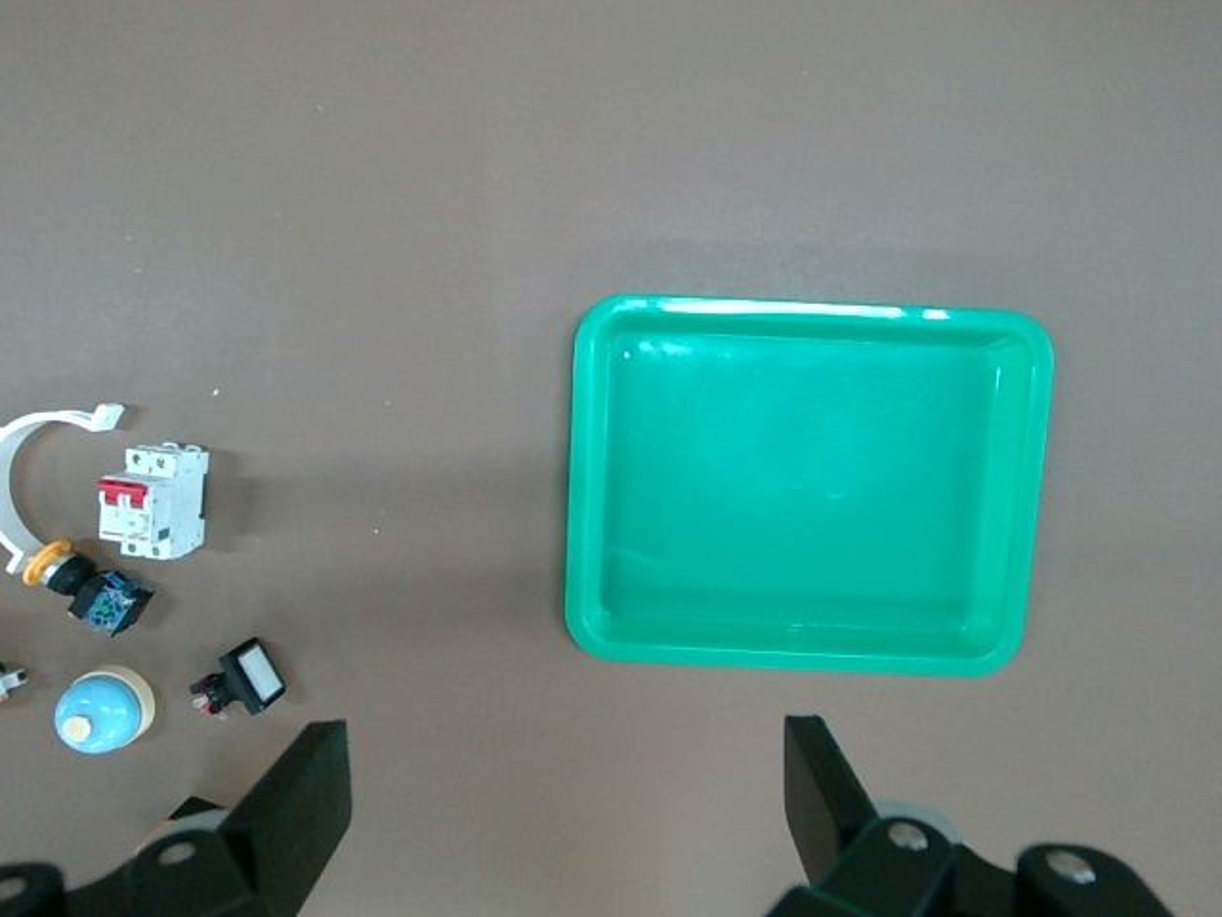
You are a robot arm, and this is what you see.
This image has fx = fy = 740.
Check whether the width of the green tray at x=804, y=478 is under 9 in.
No
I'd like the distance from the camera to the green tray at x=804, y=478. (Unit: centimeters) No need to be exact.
55 cm
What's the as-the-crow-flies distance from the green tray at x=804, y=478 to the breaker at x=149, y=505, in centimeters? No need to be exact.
46 cm
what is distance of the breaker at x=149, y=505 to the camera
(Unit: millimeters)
496 mm
